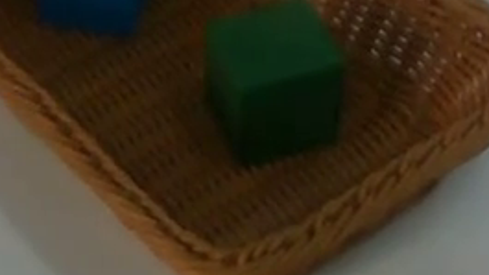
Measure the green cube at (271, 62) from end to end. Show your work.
Real size ≈ 6.7 cm
Edges: (256, 9), (297, 151)
Apparent size = √((297 - 256)² + (151 - 9)²) = 148 px
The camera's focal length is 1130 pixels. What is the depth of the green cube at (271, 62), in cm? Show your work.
Depth = focal length × real size / apparent size = 1130 × 6.7 / 148 = 51.2 cm
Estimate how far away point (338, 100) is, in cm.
50.5
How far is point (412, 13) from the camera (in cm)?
52.3
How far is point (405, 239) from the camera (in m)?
0.505
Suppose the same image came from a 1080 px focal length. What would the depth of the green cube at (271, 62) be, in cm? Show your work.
Depth = focal length × real size / apparent size = 1080 × 6.7 / 148 = 48.9 cm
